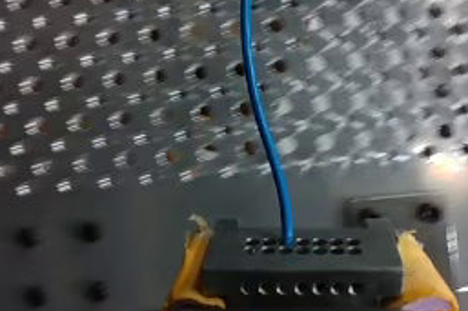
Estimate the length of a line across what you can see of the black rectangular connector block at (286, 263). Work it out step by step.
Real size ~ 4.0 cm
Edges: (204, 263), (399, 263)
Apparent size = 399 - 204 = 195 px
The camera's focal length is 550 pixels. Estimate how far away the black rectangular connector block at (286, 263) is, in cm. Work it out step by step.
Distance = focal length * real size / apparent size = 550 * 4.0 / 195 = 11.3 cm
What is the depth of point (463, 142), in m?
0.277
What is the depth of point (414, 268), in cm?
11.9
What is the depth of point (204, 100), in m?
0.270
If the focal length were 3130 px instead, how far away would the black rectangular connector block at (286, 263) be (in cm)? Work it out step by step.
Distance = focal length * real size / apparent size = 3130 * 4.0 / 195 = 64.2 cm
